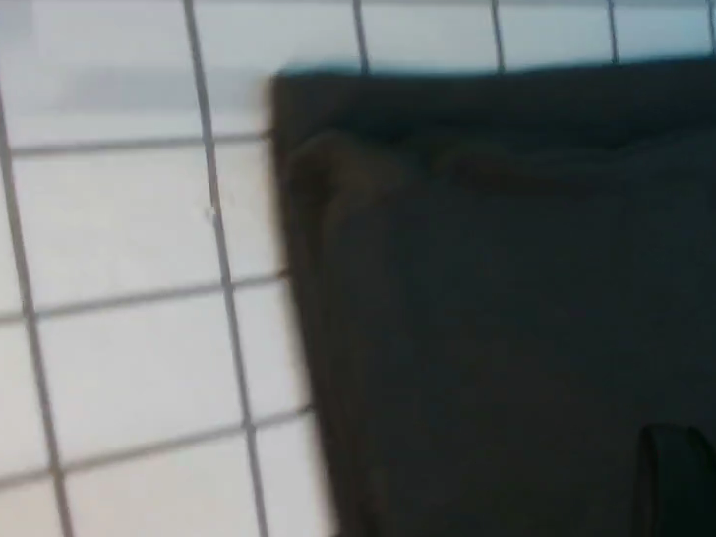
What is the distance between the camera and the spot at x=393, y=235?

24.5 cm.

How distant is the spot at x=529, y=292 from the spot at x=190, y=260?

Roughly 10.0 cm in a straight line.

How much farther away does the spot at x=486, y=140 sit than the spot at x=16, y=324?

The gap is 4.6 cm.

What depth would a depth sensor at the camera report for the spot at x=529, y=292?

Maybe 26.3 cm.

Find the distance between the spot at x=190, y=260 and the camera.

Around 22.6 cm.

